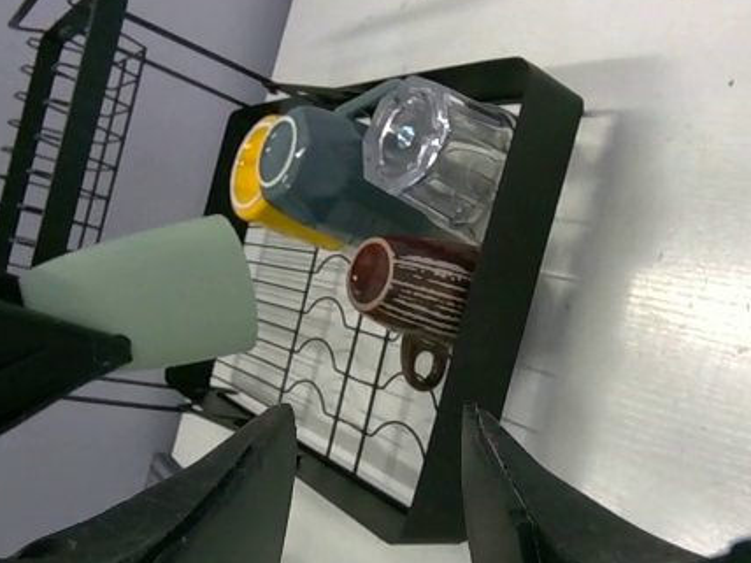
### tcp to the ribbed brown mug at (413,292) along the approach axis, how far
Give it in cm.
around 17.3 centimeters

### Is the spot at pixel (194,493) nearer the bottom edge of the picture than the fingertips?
yes

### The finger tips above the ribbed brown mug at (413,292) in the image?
no

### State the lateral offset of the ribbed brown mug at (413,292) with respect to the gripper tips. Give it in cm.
1.1 centimeters right

